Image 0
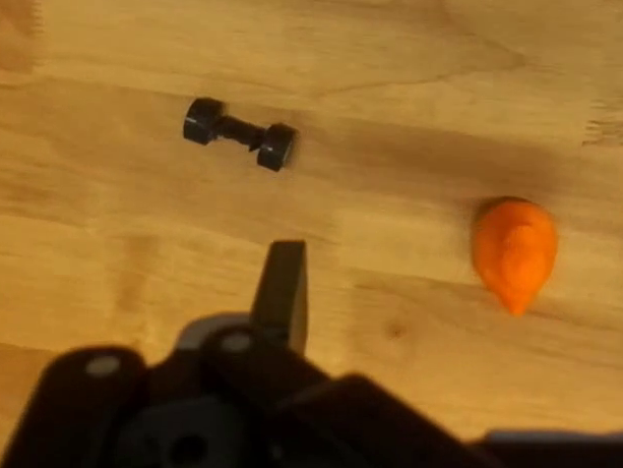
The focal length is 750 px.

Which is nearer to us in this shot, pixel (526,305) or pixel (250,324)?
pixel (250,324)

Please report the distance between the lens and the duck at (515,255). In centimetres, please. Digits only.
32.7

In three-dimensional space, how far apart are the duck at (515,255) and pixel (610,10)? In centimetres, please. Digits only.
11.7

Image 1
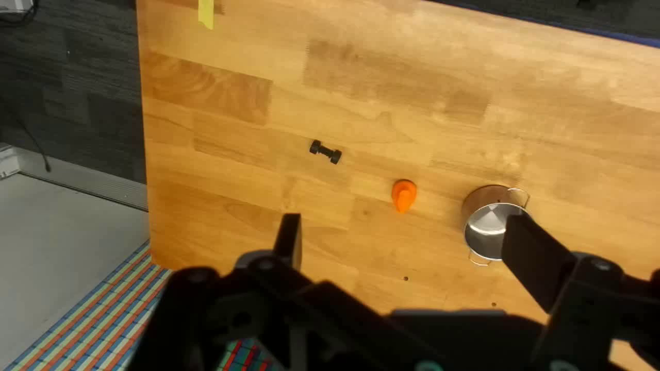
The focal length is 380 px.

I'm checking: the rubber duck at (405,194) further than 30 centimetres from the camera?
yep

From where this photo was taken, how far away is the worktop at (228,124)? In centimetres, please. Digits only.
64.4

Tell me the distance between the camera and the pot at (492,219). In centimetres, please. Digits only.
58.6

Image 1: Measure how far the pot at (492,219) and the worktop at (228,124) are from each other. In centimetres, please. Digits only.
45.6

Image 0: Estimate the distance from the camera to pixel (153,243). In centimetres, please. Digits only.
39.9

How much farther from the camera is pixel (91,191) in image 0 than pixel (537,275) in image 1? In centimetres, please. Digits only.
26.3

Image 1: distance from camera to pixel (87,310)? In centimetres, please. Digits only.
116.0

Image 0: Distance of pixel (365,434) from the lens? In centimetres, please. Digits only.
8.9

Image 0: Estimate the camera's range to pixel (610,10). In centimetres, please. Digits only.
31.7

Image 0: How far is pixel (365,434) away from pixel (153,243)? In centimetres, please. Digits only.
32.4

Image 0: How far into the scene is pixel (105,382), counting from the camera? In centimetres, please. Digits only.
10.7

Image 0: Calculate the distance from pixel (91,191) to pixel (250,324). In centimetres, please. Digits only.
29.5

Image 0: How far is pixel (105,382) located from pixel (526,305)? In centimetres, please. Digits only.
29.8

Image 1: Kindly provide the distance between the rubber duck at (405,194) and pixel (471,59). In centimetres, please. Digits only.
21.3

